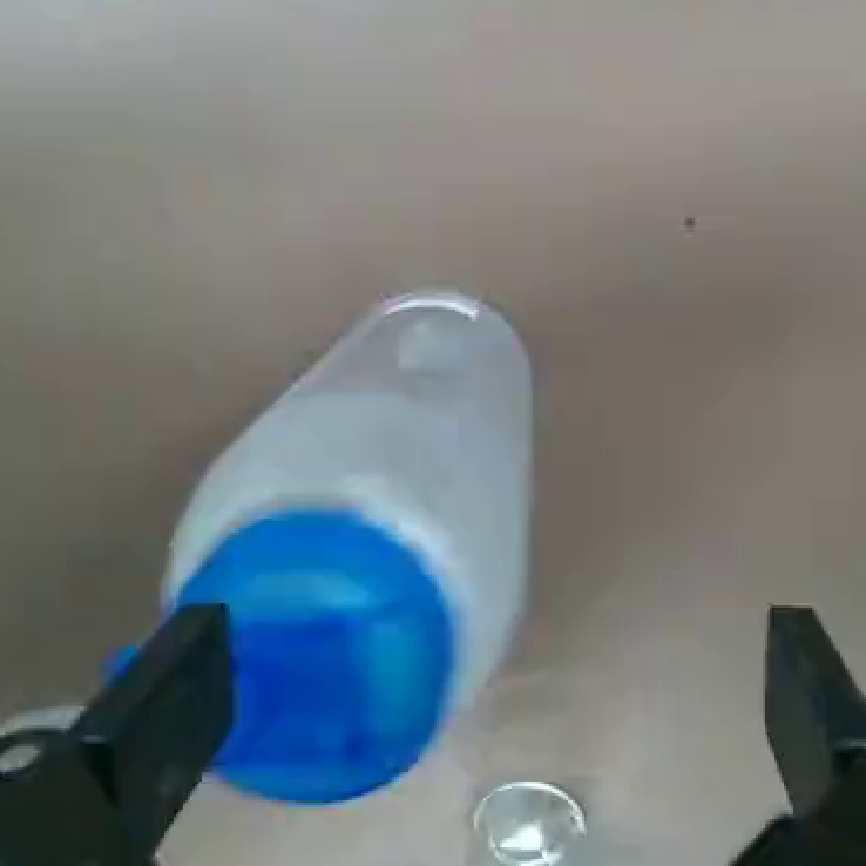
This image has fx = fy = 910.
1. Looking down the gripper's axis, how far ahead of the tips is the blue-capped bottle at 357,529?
Around 3.3 cm forward.
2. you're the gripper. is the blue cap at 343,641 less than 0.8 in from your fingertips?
No.
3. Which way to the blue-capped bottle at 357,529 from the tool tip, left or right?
Left.
